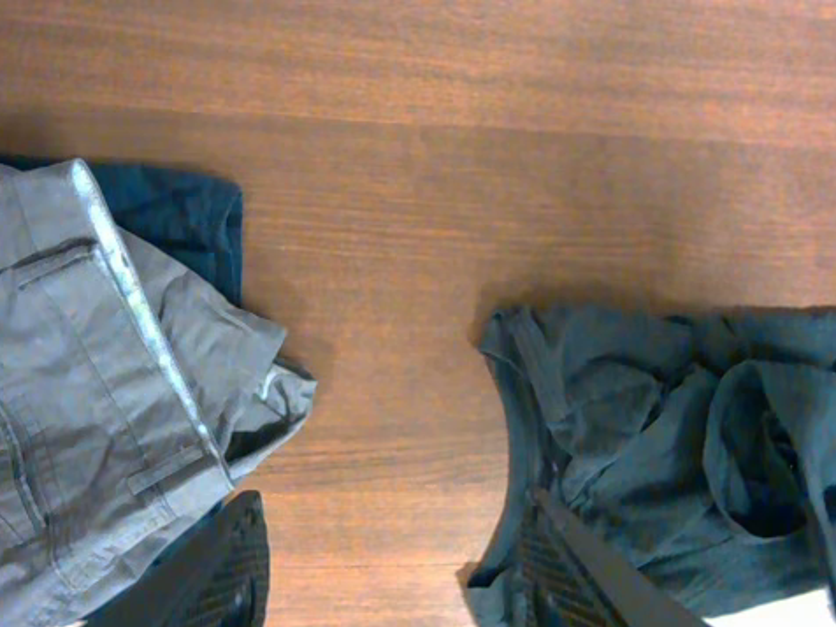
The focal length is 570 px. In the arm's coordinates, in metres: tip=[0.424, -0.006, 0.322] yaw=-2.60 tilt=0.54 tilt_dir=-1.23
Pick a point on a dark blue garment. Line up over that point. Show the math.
Dark blue garment: pixel (180, 208)
Going straight down, the gripper lands at: (345, 393)
Error right in the picture ≈ -0.118 m
Error up in the picture ≈ 0.132 m
Picture right, in the arm's axes = (cos(yaw), sin(yaw)) = (cos(-2.60), sin(-2.60)) = (-0.857, -0.516)
Picture up, in the arm's axes = (-sin(yaw), cos(yaw)) = (0.516, -0.857)
Move = error right * picture right + error up * picture up = -0.118 * (-0.857, -0.516) + 0.132 * (0.516, -0.857) = (0.169, -0.052) m
Goal = tip + move = (0.424, -0.006) + (0.169, -0.052) = (0.593, -0.058) m
Distance to move = sqrt(0.169^2 + (-0.052)^2) = 0.177 m
Already lined up (within 0.02 m)? 0.177 >= 0.02, so no
